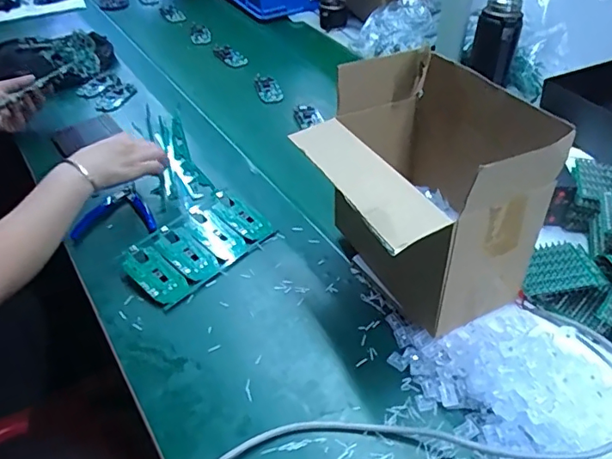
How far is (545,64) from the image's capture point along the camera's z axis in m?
0.995

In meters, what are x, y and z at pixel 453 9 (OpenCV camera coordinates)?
(0.263, -0.393, 0.921)

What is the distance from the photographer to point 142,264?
0.657 m

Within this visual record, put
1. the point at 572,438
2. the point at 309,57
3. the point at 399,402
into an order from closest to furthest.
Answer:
the point at 572,438 → the point at 399,402 → the point at 309,57

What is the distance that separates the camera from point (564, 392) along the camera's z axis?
0.481 metres

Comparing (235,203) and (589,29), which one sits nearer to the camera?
(235,203)

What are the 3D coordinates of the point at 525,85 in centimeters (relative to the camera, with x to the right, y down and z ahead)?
(41.4, -27.2, 96.6)

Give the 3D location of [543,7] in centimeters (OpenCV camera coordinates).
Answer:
(46.0, -43.0, 98.8)

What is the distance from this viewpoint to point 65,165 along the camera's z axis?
2.138 ft

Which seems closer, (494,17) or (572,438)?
(572,438)

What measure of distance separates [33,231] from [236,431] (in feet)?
1.119

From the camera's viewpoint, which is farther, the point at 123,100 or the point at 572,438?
the point at 123,100

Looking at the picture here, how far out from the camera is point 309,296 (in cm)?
64.0

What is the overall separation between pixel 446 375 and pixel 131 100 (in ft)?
2.401

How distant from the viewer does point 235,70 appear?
43.96 inches

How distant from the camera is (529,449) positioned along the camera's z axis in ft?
1.532

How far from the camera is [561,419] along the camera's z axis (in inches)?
18.33

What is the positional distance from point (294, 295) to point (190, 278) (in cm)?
12.9

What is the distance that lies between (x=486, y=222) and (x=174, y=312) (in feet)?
1.208

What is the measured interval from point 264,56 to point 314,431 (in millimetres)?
889

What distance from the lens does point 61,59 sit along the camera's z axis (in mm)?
1004

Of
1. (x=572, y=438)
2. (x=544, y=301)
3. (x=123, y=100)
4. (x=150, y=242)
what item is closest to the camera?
(x=572, y=438)

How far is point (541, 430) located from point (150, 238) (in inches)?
19.60
